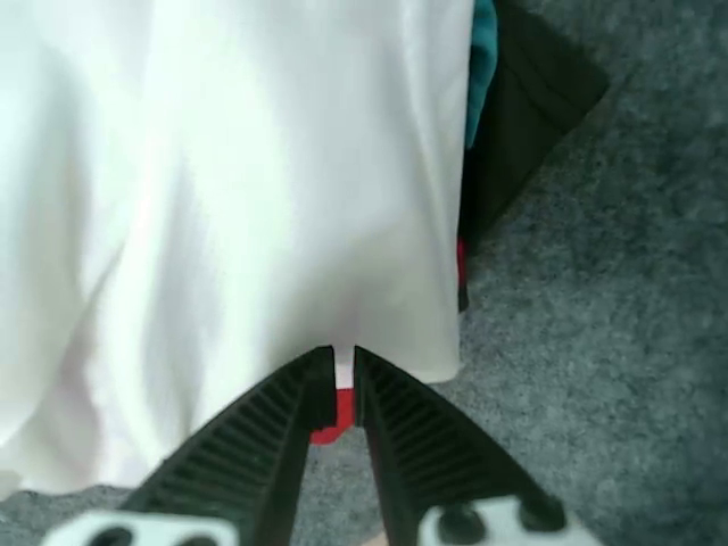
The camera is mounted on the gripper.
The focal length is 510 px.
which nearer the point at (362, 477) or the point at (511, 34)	The point at (511, 34).
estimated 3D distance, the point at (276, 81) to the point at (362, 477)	151 millimetres.
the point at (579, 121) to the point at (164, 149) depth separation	58 millimetres.
